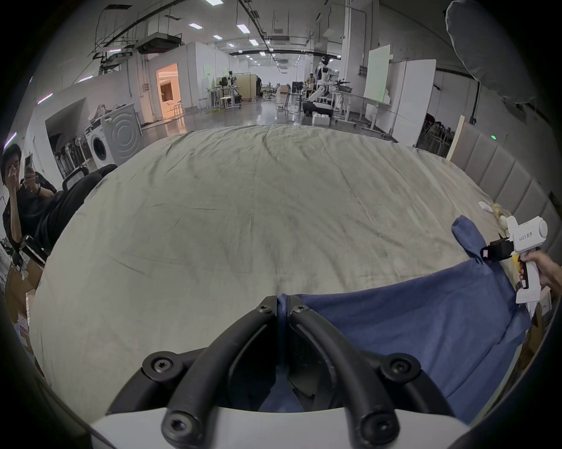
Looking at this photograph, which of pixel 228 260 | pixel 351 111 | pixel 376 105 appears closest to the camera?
pixel 228 260

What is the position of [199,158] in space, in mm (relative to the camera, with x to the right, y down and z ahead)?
(-245, -200, 436)

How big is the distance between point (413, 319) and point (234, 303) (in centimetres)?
21.5

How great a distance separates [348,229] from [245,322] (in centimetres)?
22.4

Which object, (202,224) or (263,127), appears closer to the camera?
(202,224)

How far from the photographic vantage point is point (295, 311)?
85 millimetres

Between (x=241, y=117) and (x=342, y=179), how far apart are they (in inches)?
162.68

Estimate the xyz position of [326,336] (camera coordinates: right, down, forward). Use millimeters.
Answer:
(20, 50, 62)

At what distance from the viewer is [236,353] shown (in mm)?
54

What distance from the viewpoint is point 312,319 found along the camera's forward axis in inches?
3.00

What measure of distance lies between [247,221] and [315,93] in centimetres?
404.0

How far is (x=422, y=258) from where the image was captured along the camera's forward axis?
214 millimetres

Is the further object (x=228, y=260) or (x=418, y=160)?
(x=418, y=160)

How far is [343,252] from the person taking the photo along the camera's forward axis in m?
0.223

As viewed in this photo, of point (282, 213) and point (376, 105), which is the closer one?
point (282, 213)

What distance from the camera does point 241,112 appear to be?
3.794 meters

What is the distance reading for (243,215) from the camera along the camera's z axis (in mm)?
269

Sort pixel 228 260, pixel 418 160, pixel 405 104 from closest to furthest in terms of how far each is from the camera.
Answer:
pixel 228 260, pixel 418 160, pixel 405 104

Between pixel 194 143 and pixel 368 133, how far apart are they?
345.3cm

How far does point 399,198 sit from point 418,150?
0.757 metres

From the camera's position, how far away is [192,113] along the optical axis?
4.467m

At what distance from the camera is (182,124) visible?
3.470 metres

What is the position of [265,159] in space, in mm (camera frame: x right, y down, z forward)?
(-43, -176, 422)
